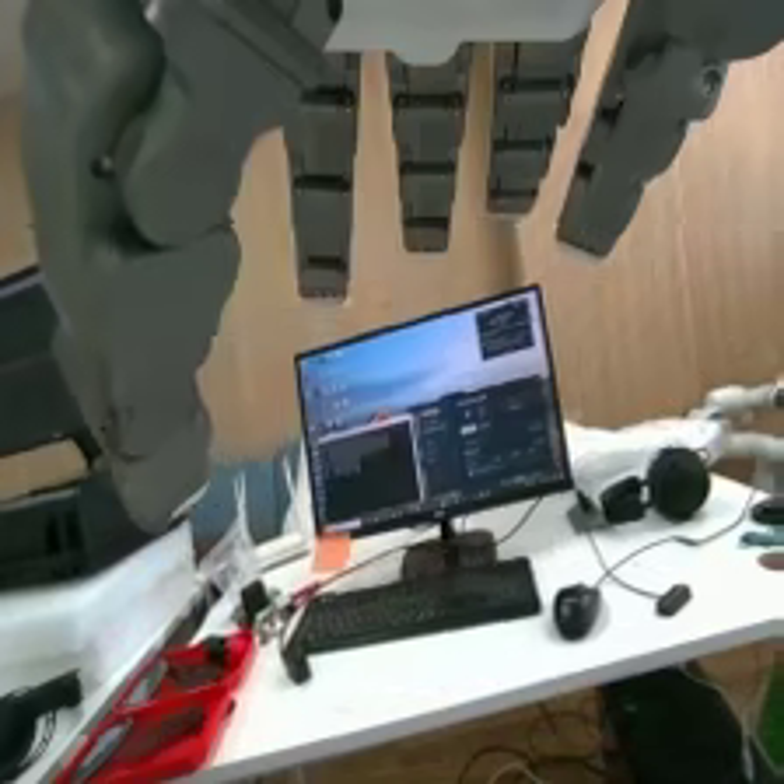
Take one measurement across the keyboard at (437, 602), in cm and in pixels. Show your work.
Actual size ≈ 42.6 cm
Opposite edges: (300, 627), (534, 585)
Apparent size = √((534 − 300)² + (627 − 585)²) = 238 px
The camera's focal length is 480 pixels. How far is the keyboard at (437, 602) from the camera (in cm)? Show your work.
Depth = focal length × actual size / apparent size = 480 × 42.6 / 238 = 85.9 cm
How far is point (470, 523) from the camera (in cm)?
118.1
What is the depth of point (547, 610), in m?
0.76
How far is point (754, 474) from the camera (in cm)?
238.1
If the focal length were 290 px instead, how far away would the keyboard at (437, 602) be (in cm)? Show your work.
Depth = focal length × actual size / apparent size = 290 × 42.6 / 238 = 51.9 cm
